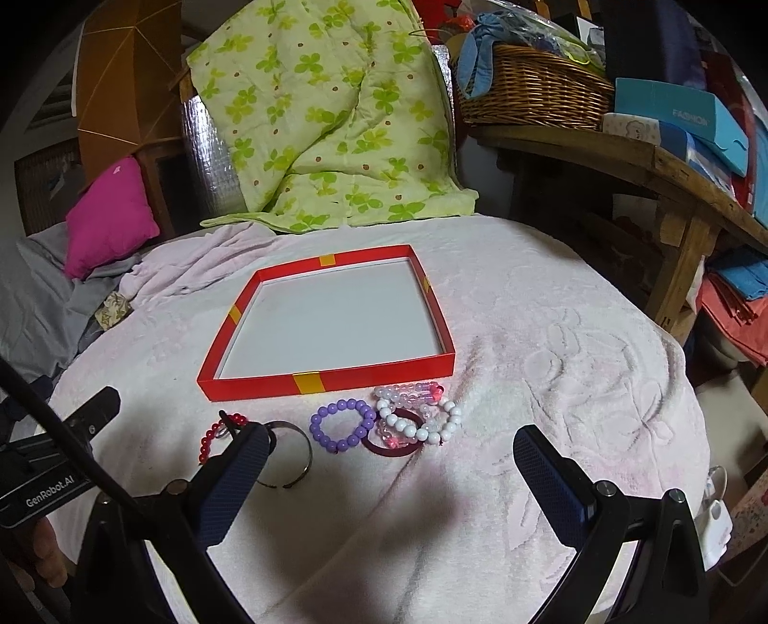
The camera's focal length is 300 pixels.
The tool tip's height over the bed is 105 mm.
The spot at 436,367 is 17 mm above the bed.
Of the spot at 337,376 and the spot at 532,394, the spot at 337,376 is higher.
